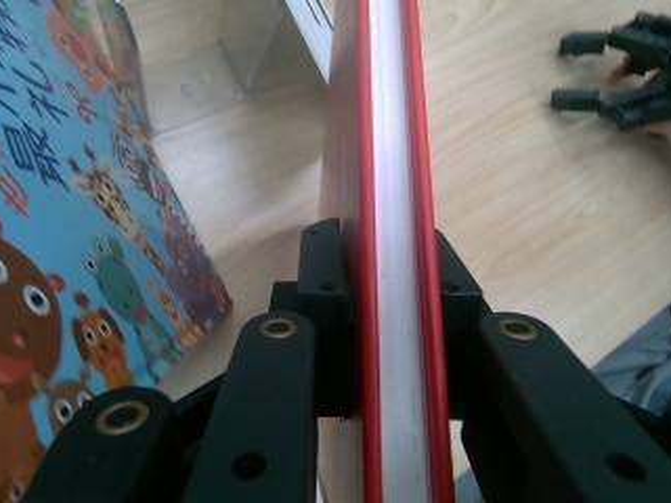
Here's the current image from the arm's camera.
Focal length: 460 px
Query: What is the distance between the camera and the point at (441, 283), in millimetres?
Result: 84
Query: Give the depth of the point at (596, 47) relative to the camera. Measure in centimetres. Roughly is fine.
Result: 44
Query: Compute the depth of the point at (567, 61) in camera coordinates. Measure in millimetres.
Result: 466
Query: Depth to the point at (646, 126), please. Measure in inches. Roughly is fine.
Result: 17
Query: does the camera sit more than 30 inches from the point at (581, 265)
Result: No
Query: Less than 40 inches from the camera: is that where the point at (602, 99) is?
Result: Yes
